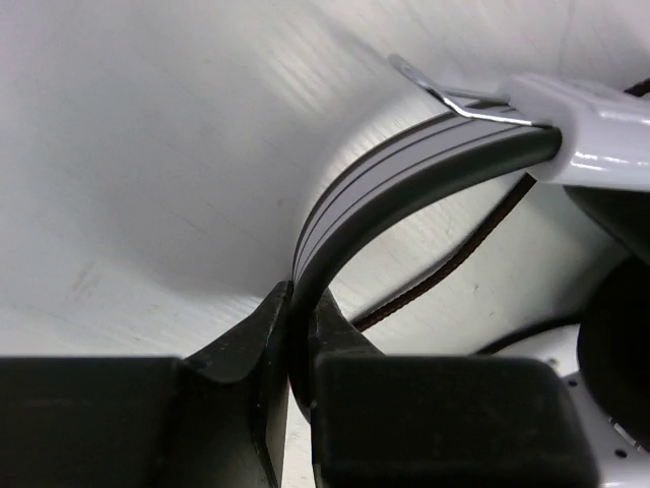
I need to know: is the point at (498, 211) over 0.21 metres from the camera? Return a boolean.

false

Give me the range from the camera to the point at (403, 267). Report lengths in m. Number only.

0.151

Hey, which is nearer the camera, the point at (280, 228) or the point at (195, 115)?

point at (195, 115)

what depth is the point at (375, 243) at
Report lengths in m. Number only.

0.144

